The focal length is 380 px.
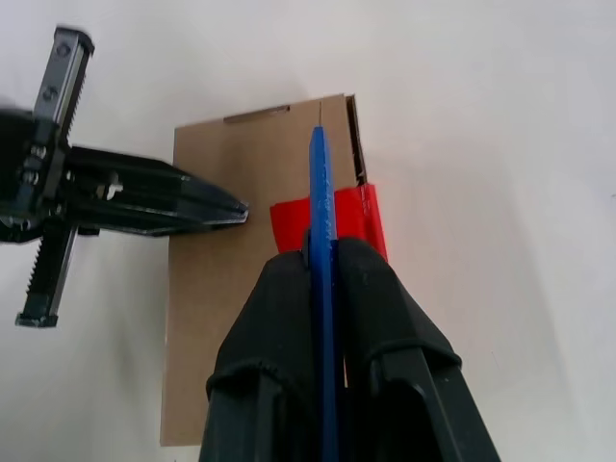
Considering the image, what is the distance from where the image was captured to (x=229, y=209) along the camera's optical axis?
15.6 centimetres

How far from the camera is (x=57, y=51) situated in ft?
0.490

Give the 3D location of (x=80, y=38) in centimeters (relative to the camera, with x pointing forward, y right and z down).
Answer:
(15.0, -8.9, -7.7)

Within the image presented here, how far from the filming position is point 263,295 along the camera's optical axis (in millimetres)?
70

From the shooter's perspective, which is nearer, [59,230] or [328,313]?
[328,313]

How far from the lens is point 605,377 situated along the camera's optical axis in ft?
0.611

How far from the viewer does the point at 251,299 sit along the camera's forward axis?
70 millimetres

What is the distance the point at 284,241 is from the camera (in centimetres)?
15.5

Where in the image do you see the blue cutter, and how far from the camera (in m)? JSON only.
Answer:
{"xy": [320, 192], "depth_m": 0.095}

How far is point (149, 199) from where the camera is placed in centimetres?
15.3

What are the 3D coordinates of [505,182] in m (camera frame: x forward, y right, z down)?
(0.221, 0.120, -0.028)

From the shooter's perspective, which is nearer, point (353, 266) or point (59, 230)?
point (353, 266)

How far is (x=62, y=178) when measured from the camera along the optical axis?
149 millimetres

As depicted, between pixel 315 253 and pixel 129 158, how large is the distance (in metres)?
0.109

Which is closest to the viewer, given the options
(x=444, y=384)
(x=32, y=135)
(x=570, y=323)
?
(x=444, y=384)
